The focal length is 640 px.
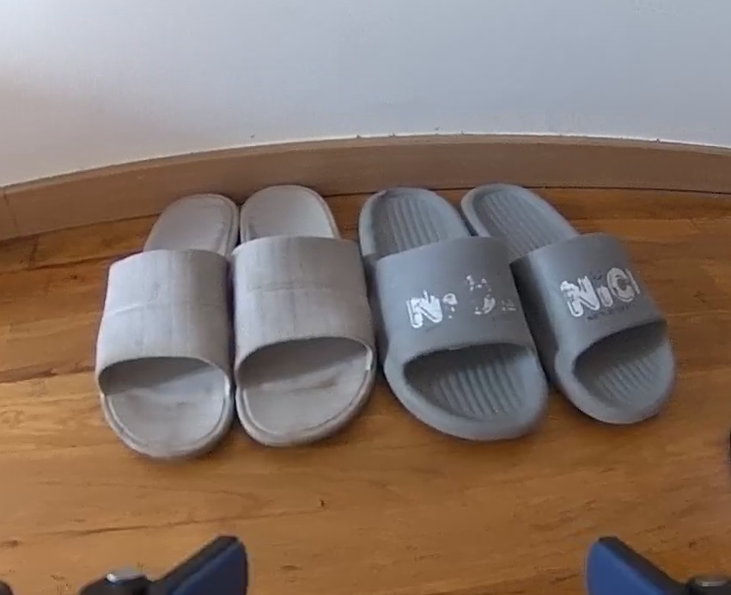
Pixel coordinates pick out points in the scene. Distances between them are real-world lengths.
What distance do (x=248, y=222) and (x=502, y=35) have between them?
0.261m

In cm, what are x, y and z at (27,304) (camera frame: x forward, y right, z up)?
(48.7, -28.3, 0.4)

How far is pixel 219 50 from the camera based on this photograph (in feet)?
1.572

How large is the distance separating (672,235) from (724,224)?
3.26 inches

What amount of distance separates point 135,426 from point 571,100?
0.455 m

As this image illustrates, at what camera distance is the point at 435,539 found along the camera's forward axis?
357mm

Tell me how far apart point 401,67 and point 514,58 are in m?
0.097

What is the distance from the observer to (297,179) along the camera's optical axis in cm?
56.3

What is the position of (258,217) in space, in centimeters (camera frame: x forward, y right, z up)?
(52.9, -8.8, 6.7)

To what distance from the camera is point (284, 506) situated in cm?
36.9

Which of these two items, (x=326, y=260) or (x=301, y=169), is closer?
(x=326, y=260)

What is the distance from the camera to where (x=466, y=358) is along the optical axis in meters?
0.428

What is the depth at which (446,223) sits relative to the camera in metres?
0.519

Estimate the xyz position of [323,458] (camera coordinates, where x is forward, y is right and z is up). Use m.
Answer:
(0.394, -0.027, -0.100)

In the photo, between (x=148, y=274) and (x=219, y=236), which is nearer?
(x=148, y=274)

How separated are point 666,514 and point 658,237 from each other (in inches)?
11.79

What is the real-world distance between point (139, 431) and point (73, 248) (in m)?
0.230

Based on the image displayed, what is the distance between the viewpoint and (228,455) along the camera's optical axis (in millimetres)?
394

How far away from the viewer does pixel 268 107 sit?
1.715ft

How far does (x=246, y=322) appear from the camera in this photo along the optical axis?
0.405 m

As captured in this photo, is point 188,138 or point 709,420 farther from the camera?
point 188,138
